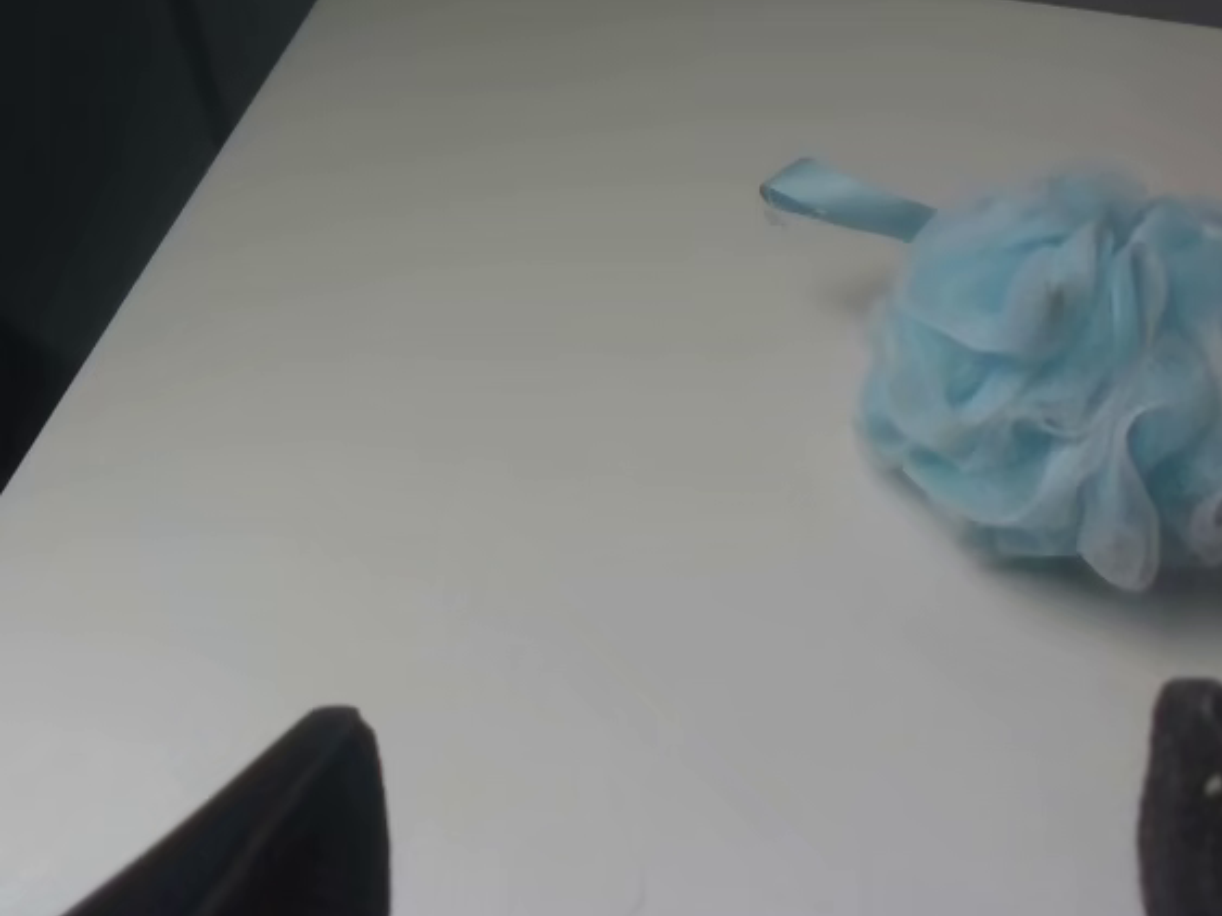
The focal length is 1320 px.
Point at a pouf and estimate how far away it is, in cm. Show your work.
Pixel: (1086, 376)
Edges: (1023, 558), (1041, 183)
Size in the image = sqrt((1041 - 1023)**2 + (558 - 183)**2) = 375 px
Real size ~ 10.7 cm
Depth = focal length * real size / size in the image = 1320 * 10.7 / 375 = 37.7 cm
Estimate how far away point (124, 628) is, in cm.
36.5
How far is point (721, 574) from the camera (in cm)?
39.0
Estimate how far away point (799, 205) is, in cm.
44.4
